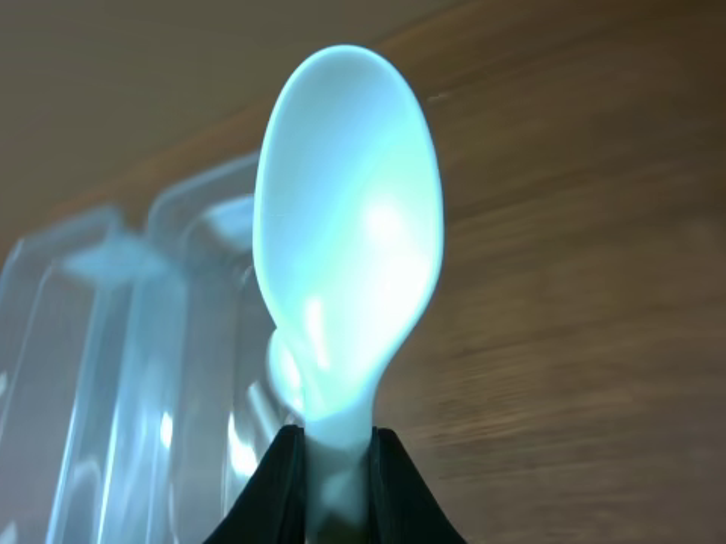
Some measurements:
the spot at pixel (596,231) camera depth (cm) = 32.3
the spot at pixel (312,375) distance from viewpoint (cm) = 9.4
sensor-to-spot at pixel (161,250) distance (cm) = 35.7
camera depth of the spot at pixel (123,482) (cm) = 37.9
the spot at pixel (518,330) distance to camera (cm) = 31.5
farther item, the spot at pixel (469,47) vs the spot at pixel (539,500) = spot at pixel (469,47)
